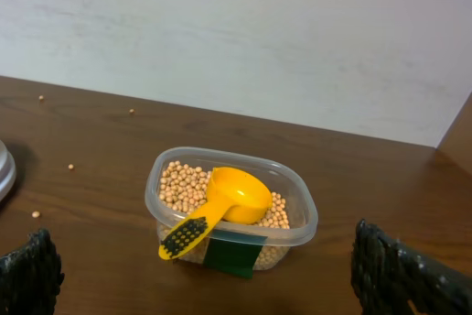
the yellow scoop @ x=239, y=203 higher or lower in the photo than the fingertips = higher
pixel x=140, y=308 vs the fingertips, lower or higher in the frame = lower
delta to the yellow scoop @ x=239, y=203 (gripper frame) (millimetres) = right: 35, down: 80, forward: 151
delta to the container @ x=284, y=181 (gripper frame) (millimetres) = right: 93, down: 93, forward: 213
